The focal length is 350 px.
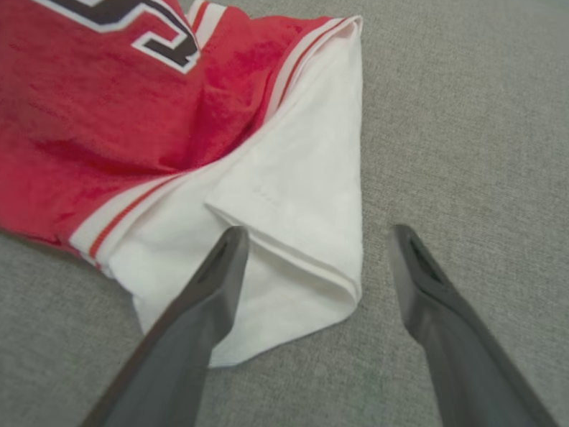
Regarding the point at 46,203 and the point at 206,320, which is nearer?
the point at 206,320

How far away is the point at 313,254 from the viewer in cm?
11.9

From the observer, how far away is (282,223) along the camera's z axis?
0.120 m

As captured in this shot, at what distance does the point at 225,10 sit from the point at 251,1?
1.83 inches

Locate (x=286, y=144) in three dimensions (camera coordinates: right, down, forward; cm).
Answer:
(0.1, -2.6, 13.2)

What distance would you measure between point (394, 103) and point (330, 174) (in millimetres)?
80

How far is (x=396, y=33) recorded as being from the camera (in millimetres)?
224

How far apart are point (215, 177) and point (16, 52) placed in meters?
0.076

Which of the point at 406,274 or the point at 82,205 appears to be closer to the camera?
the point at 406,274

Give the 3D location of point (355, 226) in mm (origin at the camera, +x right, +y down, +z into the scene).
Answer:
(26, 5, 131)

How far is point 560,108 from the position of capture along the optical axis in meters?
0.204

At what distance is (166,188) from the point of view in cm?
12.0

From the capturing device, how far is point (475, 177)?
16.7 cm

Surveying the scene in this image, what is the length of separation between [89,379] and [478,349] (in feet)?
0.399

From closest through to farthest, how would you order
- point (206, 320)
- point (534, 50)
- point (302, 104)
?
point (206, 320), point (302, 104), point (534, 50)

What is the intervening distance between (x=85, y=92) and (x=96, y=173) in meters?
0.029

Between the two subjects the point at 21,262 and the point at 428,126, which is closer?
the point at 21,262

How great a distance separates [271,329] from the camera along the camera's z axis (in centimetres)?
12.5

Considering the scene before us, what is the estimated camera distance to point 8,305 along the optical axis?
13.1 centimetres

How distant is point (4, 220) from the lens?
0.132 metres

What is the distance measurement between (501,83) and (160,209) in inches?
8.34

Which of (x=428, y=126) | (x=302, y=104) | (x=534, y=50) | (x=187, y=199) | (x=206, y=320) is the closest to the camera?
(x=206, y=320)

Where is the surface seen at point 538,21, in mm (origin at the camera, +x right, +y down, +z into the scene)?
(211, -160, 275)
